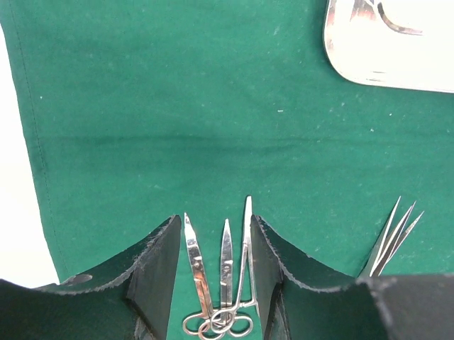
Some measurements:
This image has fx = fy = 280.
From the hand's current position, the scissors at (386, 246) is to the right.
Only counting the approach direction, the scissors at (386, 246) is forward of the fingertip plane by 0.04 metres.
